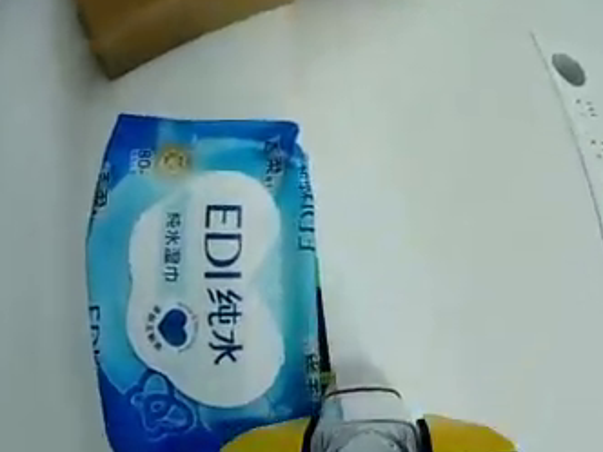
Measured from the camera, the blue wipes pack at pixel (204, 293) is 17 centimeters away.
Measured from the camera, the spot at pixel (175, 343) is 16 centimeters away.
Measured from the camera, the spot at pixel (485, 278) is 22 centimeters away.
